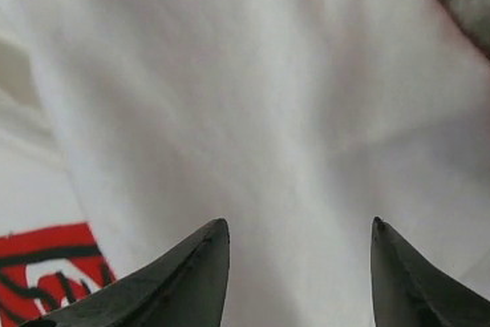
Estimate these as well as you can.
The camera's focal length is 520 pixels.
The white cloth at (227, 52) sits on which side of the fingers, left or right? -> left
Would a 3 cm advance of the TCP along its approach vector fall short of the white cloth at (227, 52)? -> yes
